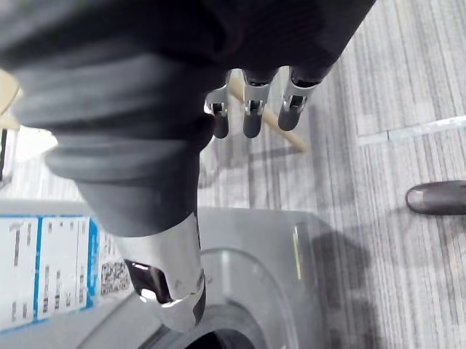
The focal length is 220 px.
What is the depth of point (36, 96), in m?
0.045
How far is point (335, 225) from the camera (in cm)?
55.8
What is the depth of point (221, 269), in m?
0.255
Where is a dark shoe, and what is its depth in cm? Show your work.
Location: (437, 198)
Edges: (435, 182), (435, 214)
Size in pixels = 214 - 182 = 32 px
Actual size ≈ 6.7 cm
Depth = focal length × actual size / size in pixels = 220 × 6.7 / 32 = 46.1 cm
